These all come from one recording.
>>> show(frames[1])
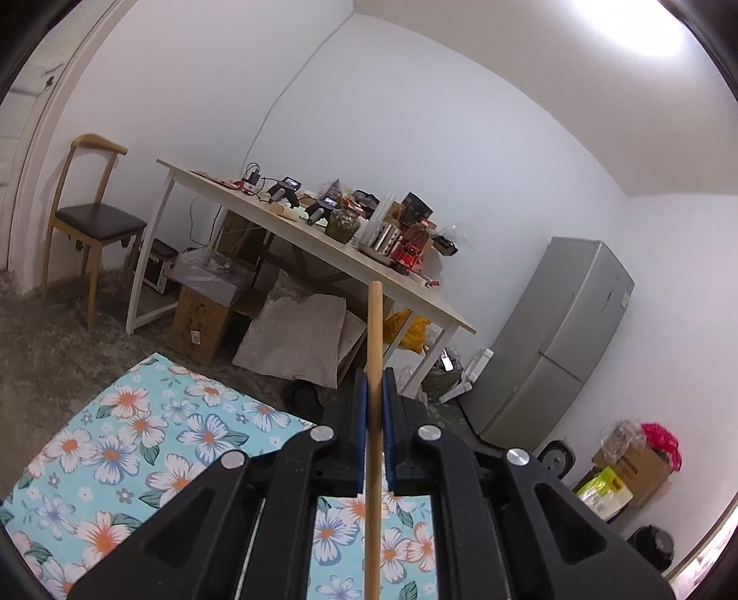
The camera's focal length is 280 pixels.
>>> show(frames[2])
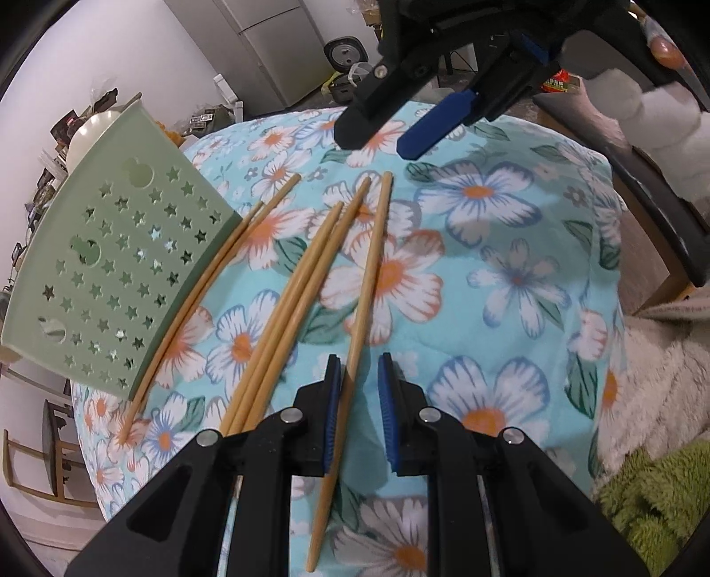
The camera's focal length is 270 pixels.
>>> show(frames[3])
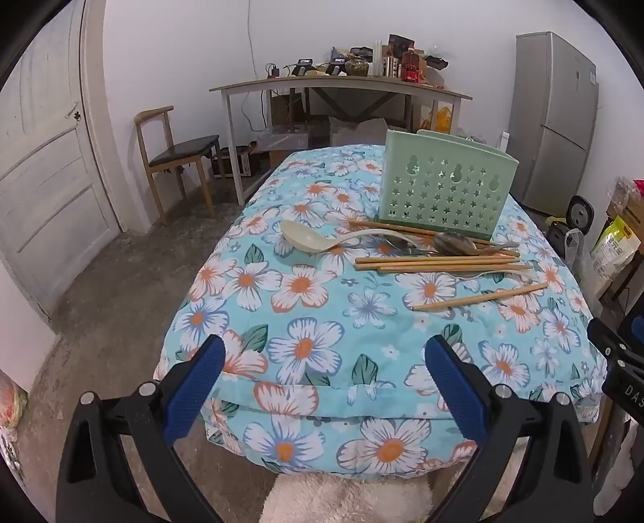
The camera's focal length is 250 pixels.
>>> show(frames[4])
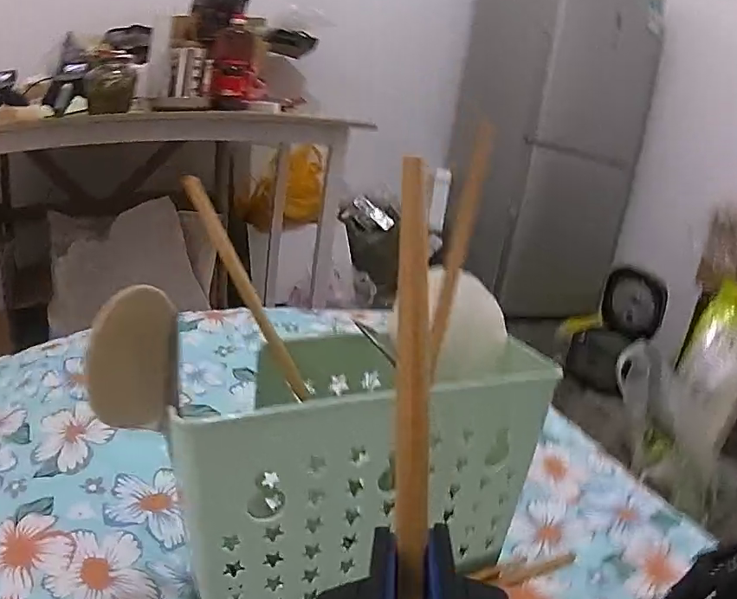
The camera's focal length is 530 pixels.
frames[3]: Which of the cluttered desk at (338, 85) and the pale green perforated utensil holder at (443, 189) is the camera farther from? The cluttered desk
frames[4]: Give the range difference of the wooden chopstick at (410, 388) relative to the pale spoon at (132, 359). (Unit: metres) -0.09 m
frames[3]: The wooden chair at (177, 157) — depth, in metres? 1.02 m
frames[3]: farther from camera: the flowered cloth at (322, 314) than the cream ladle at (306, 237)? No
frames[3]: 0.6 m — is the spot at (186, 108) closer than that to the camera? No
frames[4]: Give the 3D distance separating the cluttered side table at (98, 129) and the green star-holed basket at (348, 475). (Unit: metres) 0.84 m
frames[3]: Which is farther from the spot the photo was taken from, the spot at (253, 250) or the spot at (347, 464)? The spot at (253, 250)
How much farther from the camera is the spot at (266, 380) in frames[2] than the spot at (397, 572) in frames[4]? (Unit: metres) 0.03 m
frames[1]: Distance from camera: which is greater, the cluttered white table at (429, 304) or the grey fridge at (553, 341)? The grey fridge
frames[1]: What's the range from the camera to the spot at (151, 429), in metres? 0.22 m
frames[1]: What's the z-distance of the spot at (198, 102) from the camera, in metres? 1.05 m
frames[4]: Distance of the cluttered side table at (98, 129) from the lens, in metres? 0.80 m
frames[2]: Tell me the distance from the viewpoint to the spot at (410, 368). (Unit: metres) 0.11 m
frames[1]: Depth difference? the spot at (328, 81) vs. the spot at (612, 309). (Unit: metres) 0.25 m
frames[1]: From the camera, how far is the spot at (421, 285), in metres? 1.18 m
